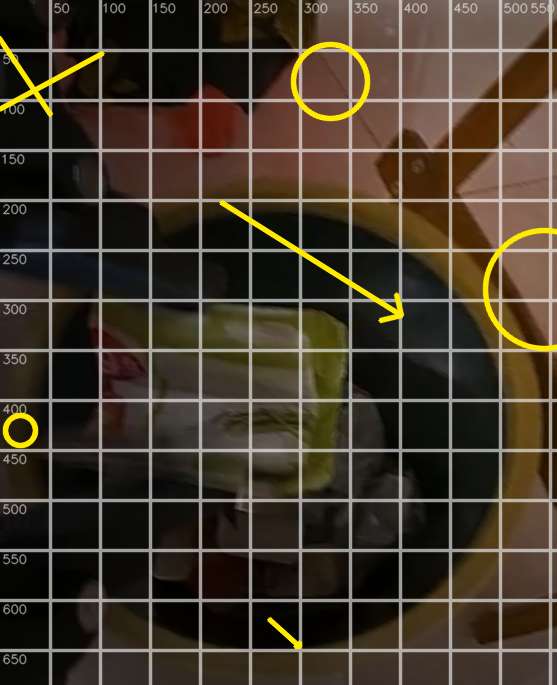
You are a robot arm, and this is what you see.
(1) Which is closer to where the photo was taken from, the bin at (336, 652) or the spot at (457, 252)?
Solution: the bin at (336, 652)
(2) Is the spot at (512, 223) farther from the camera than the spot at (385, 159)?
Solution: yes
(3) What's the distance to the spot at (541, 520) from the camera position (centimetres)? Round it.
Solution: I'd estimate 48 cm.
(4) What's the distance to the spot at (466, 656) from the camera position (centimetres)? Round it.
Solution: 43 cm, roughly.
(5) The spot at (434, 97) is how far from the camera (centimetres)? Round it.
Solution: Approximately 76 cm.
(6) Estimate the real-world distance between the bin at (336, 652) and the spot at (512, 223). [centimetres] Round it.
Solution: approx 58 cm
